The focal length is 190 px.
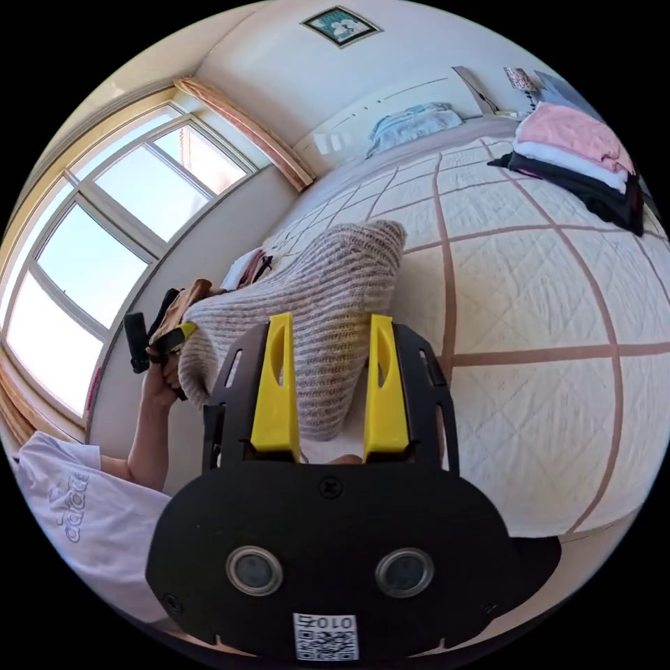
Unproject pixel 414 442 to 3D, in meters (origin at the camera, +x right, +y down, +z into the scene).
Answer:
(0.029, 0.035, 0.061)

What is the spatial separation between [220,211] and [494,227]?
1.695 meters

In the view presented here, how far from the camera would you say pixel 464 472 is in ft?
0.356

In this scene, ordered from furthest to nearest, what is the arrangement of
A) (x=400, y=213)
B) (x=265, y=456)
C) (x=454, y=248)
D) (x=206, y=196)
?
1. (x=206, y=196)
2. (x=400, y=213)
3. (x=454, y=248)
4. (x=265, y=456)

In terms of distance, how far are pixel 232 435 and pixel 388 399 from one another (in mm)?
61

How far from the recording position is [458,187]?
27.1 cm

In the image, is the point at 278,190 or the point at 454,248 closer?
the point at 454,248

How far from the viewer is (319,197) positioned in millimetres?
1001

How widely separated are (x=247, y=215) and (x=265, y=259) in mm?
1041

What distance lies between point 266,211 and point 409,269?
1.706 meters

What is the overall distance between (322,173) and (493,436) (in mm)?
2365

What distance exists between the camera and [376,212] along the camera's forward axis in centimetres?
41.3

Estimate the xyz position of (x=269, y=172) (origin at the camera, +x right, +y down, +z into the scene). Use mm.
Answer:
(-632, -1632, 1396)

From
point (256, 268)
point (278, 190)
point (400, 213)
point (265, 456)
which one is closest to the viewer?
point (265, 456)

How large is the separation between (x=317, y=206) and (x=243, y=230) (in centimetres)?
77.3

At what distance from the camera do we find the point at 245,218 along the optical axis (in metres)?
1.292

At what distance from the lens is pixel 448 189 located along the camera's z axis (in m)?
0.287

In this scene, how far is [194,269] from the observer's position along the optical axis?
1064mm

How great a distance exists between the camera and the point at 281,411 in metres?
0.069

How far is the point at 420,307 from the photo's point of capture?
0.680ft

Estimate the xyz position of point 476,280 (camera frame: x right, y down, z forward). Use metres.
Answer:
(0.156, -0.068, 0.177)

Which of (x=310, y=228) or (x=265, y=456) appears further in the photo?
(x=310, y=228)

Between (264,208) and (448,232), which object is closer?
(448,232)
